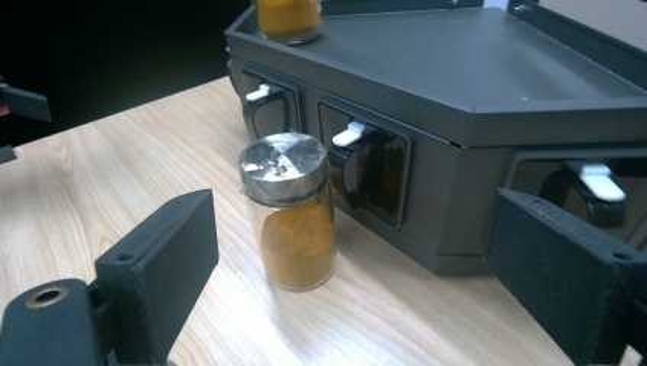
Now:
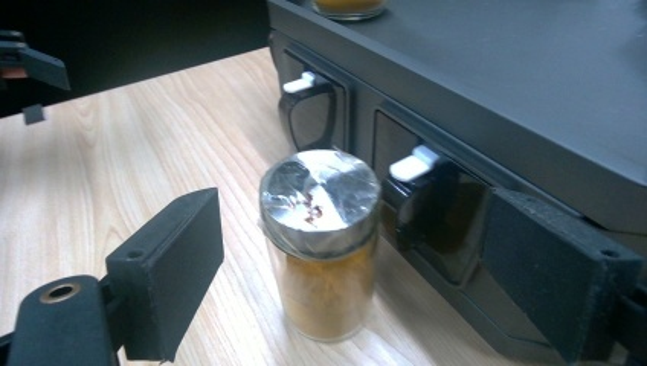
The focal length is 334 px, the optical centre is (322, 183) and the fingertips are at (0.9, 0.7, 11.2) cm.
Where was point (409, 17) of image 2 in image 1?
[339, 38]
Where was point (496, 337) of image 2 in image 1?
[430, 260]
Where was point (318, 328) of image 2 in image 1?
[295, 277]
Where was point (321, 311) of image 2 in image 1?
[299, 258]
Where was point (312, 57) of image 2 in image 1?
[265, 72]
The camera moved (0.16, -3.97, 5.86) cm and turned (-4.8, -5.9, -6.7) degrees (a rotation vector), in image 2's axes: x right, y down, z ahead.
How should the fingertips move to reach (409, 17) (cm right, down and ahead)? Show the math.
In image 1: (339, 38)
Lens distortion: small, but the parallax is too slight for a reliable depth
Depth ≈ 29.1 cm
Right of the camera = (x - centre x) * depth / focal length = (409 - 322) * 29.1 / 334 = 7.6 cm
Down from the camera = (y - centre y) * depth / focal length = (17 - 183) * 29.1 / 334 = -14.5 cm
From the fingertips = (right, down, depth) - fingertips = (7.6, -14.5, 29.1) - (0.9, 0.7, 11.2) = (6.7, -15.2, 17.9) cm
Is that point where the fingertips would close? no
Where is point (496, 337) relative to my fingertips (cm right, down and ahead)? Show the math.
In image 1: (430, 260)
Lens distortion: small
Without the rotation = (430, 260) rotated by (4.8, 5.9, 6.7) degrees = (459, 248)
Parallax in y = 248 - 337 = -89 px
Pixels from centre = 248 - 183 = 65 px
Depth = (focal length * move down - pixels from centre * move ahead) / parallax = (334 * (-3.97) - 65 * 5.86) / (-89) = (-1325.98 - 380.9) / (-89) = -1706.88 / (-89) = 19.2 cm
Right of the camera ≈ 10.1 cm
Down from the camera ≈ 9.0 cm
From the fingertips = (right, down, depth) - fingertips = (10.1, 9.0, 19.2) - (0.9, 0.7, 11.2) = (9.2, 8.3, 8.0) cm
Is that point where the fingertips would close? no
